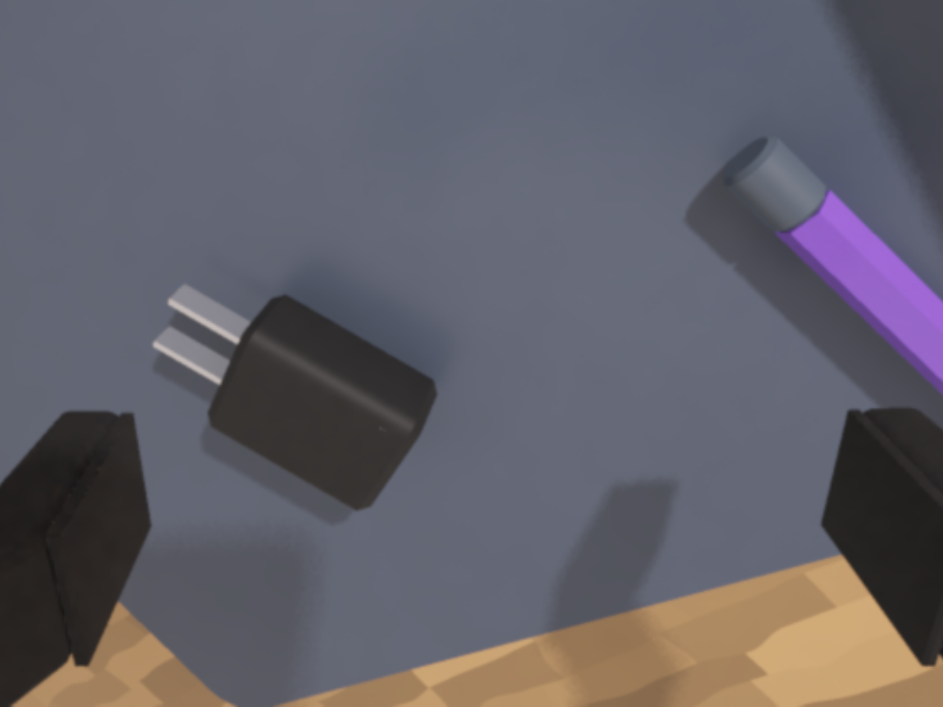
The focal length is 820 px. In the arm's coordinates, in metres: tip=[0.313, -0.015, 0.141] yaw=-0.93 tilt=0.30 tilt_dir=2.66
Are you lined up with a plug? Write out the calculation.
Plug: at (307, 393)
Going straight down, the gripper lands at: (542, 279)
Error right in the image: about -0.042 m
Error up in the image: about -0.023 m
Image right, in the arm's axes = (cos(yaw), sin(yaw)) = (cos(-0.93), sin(-0.93)) = (0.598, -0.802)
Image up, in the arm's axes = (-sin(yaw), cos(yaw)) = (0.802, 0.598)
Move = error right * image right + error up * image up = -0.042 * (0.598, -0.802) + (-0.023) * (0.802, 0.598) = (-0.044, 0.020) m
Goal = tip + move = (0.313, -0.015) + (-0.044, 0.020) = (0.269, 0.005) m
Distance to move = sqrt((-0.044)^2 + 0.020^2) = 0.048 m
Lined up (within 0.02 m)? 0.048 >= 0.02, so no
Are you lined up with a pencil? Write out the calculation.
Pencil: at (926, 333)
Going straight down, the gripper lands at: (542, 279)
Error right in the image: about 0.062 m
Error up in the image: about 0.004 m
Image right, in the arm's axes = (cos(yaw), sin(yaw)) = (cos(-0.93), sin(-0.93)) = (0.598, -0.802)
Image up, in the arm's axes = (-sin(yaw), cos(yaw)) = (0.802, 0.598)
Move = error right * image right + error up * image up = 0.062 * (0.598, -0.802) + 0.004 * (0.802, 0.598) = (0.040, -0.047) m
Goal = tip + move = (0.313, -0.015) + (0.040, -0.047) = (0.353, -0.062) m
Distance to move = sqrt(0.040^2 + (-0.047)^2) = 0.062 m
Lined up (within 0.02 m)? 0.062 >= 0.02, so no
